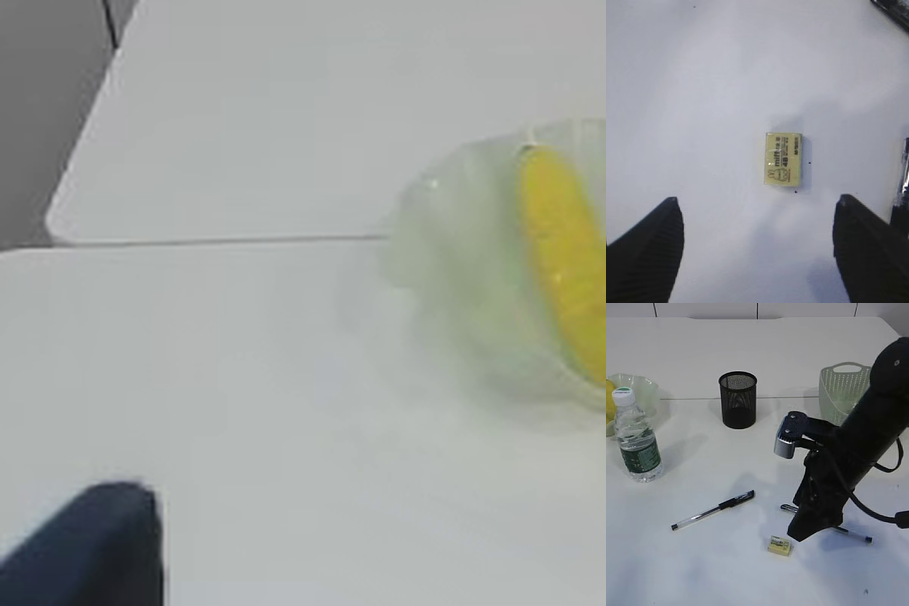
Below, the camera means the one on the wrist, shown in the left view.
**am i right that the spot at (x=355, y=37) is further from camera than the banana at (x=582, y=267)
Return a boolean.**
true

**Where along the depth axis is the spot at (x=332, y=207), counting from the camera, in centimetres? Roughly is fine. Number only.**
87

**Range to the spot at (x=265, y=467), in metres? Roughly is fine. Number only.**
0.71

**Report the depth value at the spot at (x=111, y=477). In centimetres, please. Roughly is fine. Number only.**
72

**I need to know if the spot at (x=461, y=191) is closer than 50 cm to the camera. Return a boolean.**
false

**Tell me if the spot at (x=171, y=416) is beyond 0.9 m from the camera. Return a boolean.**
false

